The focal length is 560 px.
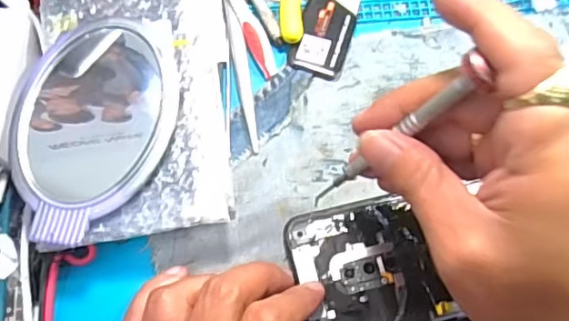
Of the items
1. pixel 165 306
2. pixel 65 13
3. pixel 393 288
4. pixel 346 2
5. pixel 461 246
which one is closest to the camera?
pixel 461 246

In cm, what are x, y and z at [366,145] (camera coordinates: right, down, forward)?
(3.4, -0.6, 22.9)

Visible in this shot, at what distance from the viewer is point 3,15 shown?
329 mm

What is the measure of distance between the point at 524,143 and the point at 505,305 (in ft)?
0.208

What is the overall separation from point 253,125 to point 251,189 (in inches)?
1.47

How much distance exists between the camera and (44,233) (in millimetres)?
267

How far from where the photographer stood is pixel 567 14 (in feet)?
1.122

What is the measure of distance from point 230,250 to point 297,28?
0.137 m

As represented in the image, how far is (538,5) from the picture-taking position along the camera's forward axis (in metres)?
0.342

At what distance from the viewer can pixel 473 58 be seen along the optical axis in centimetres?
19.3

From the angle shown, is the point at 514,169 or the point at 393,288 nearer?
the point at 514,169

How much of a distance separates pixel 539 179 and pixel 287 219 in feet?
0.482

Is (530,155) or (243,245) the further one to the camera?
(243,245)

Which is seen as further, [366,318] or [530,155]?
[366,318]

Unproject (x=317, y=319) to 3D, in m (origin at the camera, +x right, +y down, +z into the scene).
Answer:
(0.017, 0.079, 0.278)

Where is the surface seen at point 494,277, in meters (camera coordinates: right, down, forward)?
(0.076, 0.042, 0.198)

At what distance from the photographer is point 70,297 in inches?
11.49

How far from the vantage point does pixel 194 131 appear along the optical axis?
11.27 inches

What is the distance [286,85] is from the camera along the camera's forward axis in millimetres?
333

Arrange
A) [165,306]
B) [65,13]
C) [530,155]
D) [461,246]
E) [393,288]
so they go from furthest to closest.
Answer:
[65,13], [393,288], [165,306], [461,246], [530,155]

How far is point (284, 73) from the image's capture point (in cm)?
33.6

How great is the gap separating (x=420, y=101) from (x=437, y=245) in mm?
58

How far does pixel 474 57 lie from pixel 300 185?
0.467 feet
